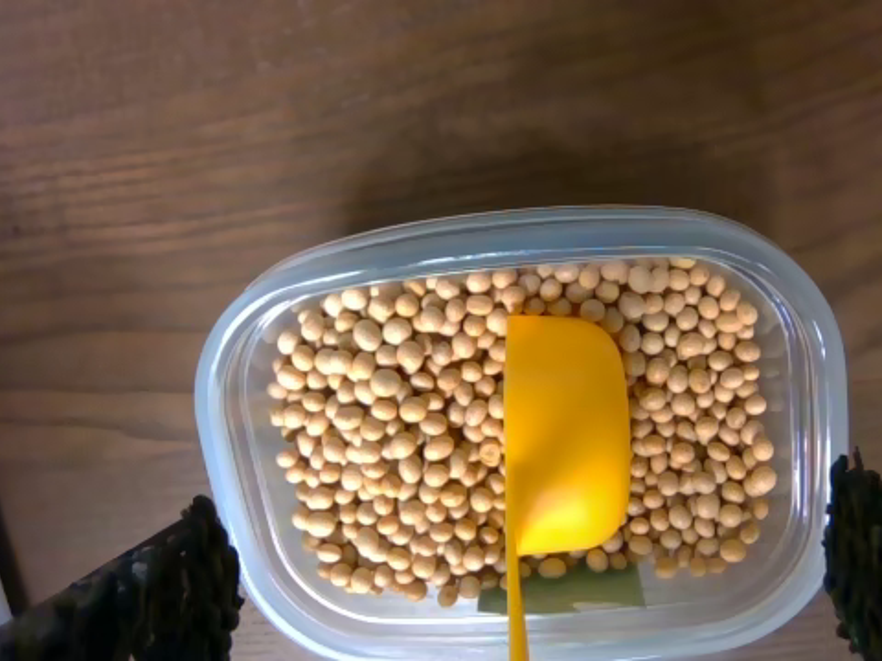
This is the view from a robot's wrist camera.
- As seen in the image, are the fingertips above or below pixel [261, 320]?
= below
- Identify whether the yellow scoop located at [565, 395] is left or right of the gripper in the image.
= right
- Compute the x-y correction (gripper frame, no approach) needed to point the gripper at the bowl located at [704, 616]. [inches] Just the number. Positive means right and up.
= (2.1, -2.6)
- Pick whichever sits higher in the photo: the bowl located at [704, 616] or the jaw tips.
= the jaw tips
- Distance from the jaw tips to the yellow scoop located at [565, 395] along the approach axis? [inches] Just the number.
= 2.3
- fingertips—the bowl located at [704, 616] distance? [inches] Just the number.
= 3.8
